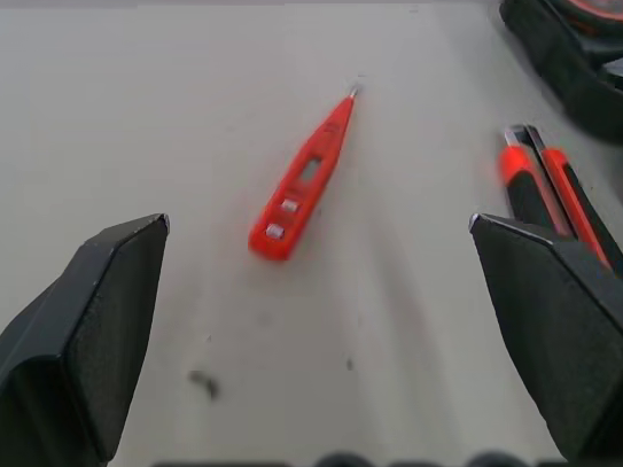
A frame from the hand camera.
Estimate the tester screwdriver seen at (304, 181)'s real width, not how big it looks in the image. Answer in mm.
I'd put it at 18 mm.

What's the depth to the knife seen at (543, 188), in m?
About 0.197 m from the camera.

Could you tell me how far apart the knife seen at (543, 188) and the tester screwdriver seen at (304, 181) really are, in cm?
~10.4 cm

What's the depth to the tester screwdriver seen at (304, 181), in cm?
Maybe 19.5 cm.

